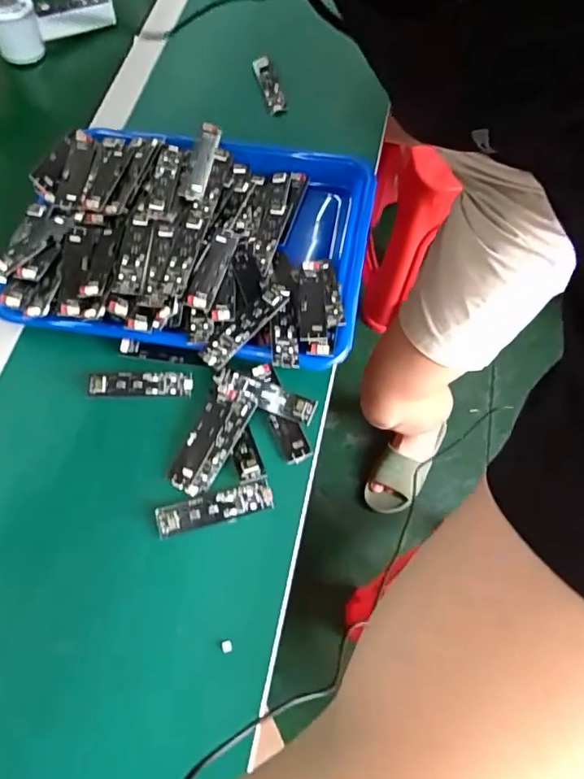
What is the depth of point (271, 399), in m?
0.449
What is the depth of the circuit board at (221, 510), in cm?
41.9
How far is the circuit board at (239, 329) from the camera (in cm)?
45.5
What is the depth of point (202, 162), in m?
0.514
